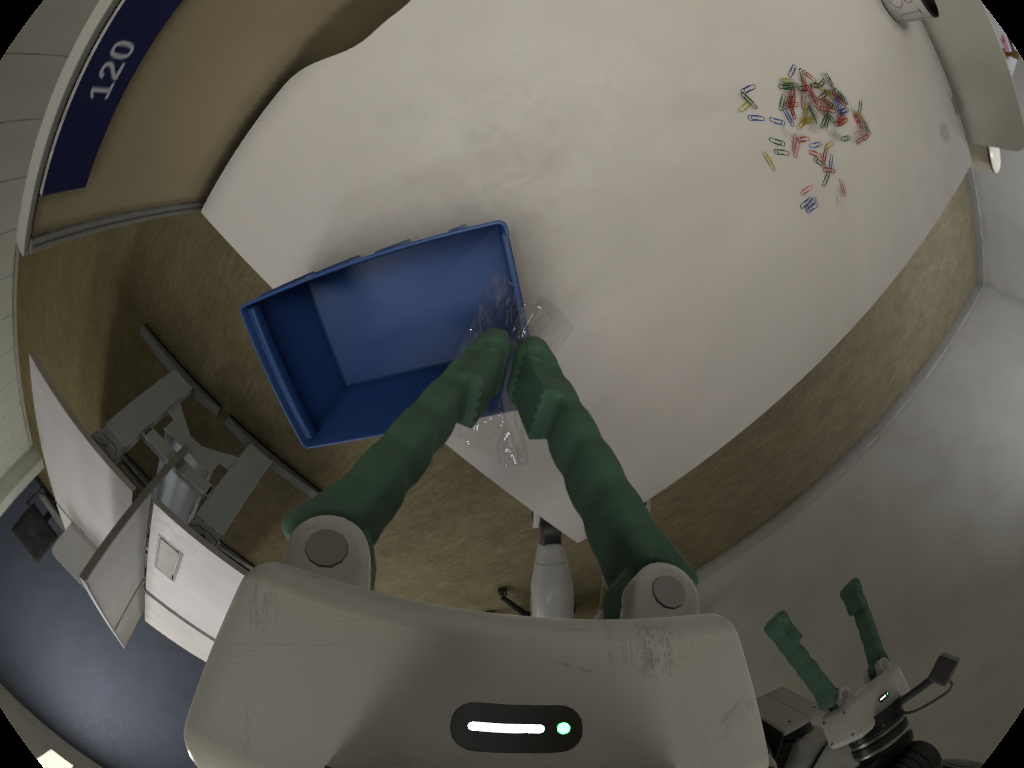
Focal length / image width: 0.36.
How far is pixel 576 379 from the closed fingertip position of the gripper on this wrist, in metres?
0.265

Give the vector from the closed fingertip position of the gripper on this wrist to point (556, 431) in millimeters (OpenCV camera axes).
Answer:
(18, 29, -42)

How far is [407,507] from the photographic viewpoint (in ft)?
5.017

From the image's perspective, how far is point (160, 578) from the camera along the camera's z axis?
97.7 cm

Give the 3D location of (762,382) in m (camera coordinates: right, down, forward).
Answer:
(0.362, -0.002, 0.442)

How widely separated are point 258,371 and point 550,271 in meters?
1.329

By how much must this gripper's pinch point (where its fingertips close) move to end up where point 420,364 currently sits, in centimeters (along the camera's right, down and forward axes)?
(-10.4, -1.1, 23.3)

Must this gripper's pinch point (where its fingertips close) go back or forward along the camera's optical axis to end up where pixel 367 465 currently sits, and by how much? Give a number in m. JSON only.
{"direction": "back", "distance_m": 0.089}

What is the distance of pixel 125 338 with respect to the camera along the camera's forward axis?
3.511 feet

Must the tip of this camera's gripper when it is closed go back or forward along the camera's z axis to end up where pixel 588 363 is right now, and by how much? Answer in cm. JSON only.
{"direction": "forward", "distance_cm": 24.4}

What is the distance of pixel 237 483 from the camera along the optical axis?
1128 mm

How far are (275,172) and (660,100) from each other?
424 millimetres

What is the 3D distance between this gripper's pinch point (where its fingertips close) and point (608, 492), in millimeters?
91

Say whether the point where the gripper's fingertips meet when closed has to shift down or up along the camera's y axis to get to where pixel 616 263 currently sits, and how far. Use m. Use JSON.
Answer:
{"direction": "up", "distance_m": 0.118}

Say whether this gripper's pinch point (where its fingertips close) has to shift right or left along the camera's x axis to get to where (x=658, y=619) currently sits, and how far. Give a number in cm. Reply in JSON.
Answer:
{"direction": "right", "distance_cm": 3.0}

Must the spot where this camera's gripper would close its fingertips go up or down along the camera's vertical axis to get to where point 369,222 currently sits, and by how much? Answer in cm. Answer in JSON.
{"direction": "up", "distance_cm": 15.8}

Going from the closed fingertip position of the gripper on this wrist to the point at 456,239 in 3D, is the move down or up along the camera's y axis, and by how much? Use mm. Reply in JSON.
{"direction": "up", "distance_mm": 135}

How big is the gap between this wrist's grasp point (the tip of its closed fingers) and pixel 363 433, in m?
0.200

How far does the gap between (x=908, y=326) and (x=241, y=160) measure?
2744 mm

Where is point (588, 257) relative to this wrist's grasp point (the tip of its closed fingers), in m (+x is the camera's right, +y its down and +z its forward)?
(0.082, -0.122, 0.187)
